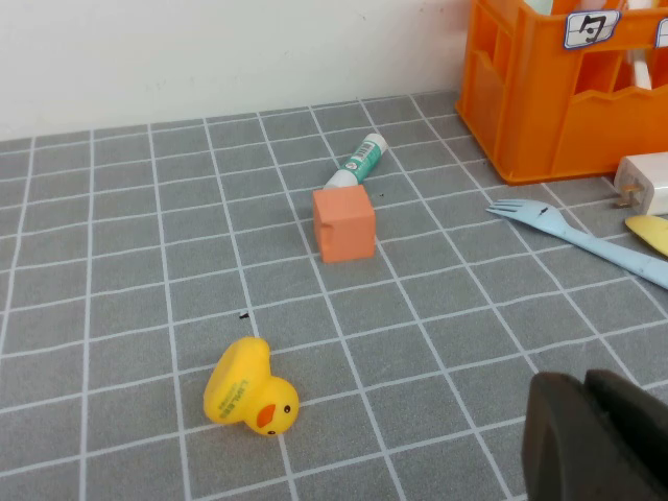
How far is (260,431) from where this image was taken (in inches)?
12.55

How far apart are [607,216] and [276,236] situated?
24.5 centimetres

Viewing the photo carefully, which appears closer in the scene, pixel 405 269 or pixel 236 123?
pixel 405 269

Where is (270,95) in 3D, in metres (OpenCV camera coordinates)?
(-0.056, -0.156, 0.595)

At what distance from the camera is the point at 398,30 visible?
0.580m

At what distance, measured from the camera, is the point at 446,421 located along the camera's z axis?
0.338 meters

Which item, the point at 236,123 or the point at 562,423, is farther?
the point at 236,123

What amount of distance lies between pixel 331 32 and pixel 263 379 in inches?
14.42

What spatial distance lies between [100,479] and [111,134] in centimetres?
35.5

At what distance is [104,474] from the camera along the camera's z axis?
1.047 feet

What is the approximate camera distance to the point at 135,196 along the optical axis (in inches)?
19.81

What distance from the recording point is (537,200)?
1.529 feet

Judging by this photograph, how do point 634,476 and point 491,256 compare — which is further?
point 491,256

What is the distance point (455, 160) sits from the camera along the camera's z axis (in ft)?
1.739

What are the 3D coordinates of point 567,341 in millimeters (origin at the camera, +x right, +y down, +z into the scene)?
(141, 49, 378)

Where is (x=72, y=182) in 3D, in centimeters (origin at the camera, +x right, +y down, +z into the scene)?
(-21.2, -6.4, 52.1)

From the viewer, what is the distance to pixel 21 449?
33.1cm

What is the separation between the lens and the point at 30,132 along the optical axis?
0.572m

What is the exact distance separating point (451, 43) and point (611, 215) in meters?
0.235

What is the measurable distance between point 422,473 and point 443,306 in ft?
0.389

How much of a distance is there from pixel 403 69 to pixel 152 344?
369 millimetres

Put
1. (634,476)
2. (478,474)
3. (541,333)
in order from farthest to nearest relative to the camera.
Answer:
1. (541,333)
2. (478,474)
3. (634,476)

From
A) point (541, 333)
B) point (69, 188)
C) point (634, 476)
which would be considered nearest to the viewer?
point (634, 476)
